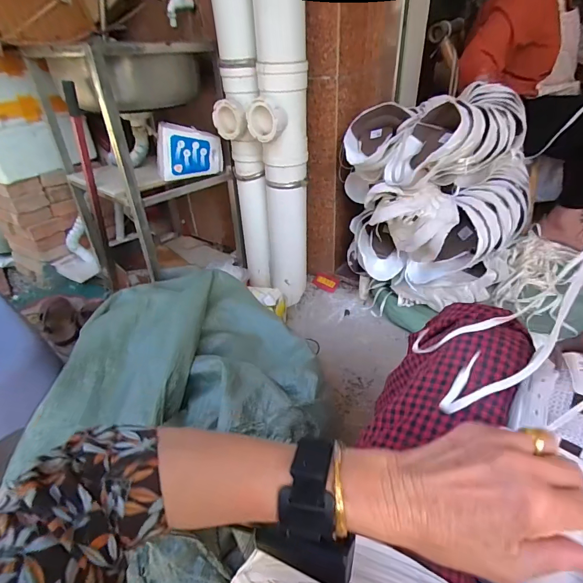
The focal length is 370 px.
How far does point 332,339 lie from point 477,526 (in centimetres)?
80.6

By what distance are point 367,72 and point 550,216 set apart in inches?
31.02

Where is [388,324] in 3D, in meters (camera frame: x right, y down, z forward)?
(0.268, 0.092, 1.006)

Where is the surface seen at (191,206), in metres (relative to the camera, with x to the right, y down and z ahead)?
(-0.398, -0.340, 1.457)

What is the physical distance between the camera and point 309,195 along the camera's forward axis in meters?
1.062

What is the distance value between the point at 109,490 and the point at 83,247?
1.244m

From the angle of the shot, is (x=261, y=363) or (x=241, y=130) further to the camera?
(x=241, y=130)

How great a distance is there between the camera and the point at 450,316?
0.454 metres

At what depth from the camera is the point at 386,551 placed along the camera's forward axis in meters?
0.321

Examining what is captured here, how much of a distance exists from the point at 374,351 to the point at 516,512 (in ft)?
2.460

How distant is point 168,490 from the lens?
9.31 inches

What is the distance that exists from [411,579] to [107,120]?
0.970m

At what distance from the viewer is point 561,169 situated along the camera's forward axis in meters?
1.179

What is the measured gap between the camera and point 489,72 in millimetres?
994

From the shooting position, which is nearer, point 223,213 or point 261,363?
point 261,363

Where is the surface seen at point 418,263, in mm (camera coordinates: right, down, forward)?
(308, -68, 885)

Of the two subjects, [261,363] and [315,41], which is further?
[315,41]

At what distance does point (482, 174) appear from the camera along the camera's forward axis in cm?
84.8

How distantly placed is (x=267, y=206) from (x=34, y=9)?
2.512 ft

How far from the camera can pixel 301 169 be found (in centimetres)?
94.2

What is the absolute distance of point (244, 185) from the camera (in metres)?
1.049

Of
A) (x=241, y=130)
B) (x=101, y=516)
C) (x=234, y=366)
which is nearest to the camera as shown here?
(x=101, y=516)

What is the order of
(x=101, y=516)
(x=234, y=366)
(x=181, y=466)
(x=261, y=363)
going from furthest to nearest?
1. (x=261, y=363)
2. (x=234, y=366)
3. (x=181, y=466)
4. (x=101, y=516)
